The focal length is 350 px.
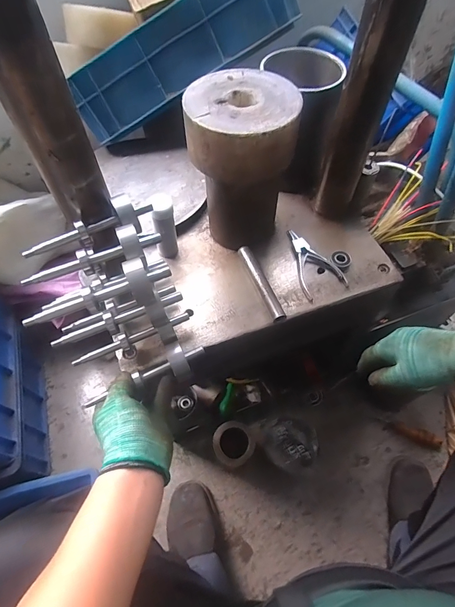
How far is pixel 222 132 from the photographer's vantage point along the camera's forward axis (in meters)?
0.40

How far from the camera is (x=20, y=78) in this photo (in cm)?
31.2

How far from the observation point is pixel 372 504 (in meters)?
0.77

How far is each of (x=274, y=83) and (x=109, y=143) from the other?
36.7 centimetres

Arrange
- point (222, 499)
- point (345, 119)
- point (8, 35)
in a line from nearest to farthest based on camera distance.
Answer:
point (8, 35)
point (345, 119)
point (222, 499)

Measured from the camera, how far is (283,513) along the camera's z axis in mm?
763

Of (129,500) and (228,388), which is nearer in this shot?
(129,500)

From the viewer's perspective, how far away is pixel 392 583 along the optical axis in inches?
15.23

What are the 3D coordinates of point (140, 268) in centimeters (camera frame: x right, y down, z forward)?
(-9.3, -3.7, 37.6)

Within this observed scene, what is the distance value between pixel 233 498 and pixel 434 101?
888 millimetres

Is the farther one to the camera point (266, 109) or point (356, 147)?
point (356, 147)

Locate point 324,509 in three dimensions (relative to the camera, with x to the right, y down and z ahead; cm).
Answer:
(21.7, 46.0, 76.2)

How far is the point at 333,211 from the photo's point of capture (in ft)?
2.04

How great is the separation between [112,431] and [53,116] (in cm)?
32.0

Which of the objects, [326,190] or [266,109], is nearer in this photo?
[266,109]

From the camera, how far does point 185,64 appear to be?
2.075ft

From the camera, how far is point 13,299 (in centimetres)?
85.8

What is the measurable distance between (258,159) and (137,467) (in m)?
0.37

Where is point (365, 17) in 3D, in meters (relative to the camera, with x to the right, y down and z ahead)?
(0.158, -0.327, 0.406)

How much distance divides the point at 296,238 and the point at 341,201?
108 millimetres

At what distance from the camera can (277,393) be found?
882mm

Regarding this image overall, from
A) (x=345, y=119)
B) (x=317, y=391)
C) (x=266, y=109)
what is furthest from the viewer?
(x=317, y=391)

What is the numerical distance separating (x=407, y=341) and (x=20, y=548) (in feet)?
1.67
